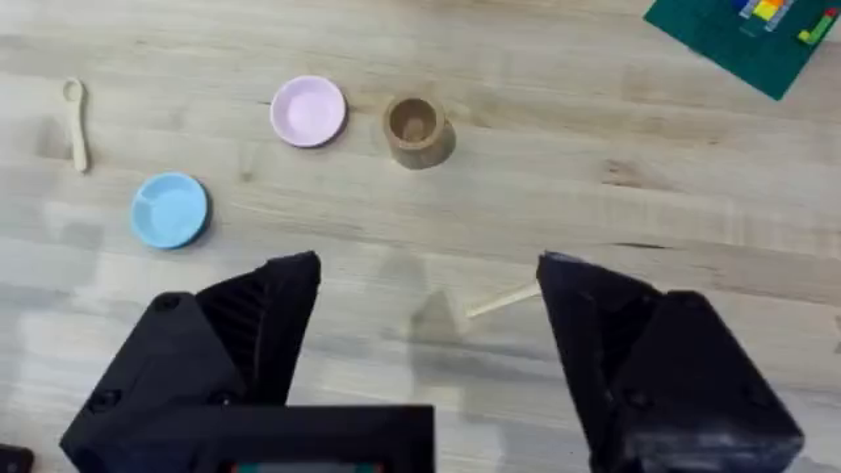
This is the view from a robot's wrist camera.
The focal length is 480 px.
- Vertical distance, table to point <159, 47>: 0 cm
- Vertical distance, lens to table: 47 cm
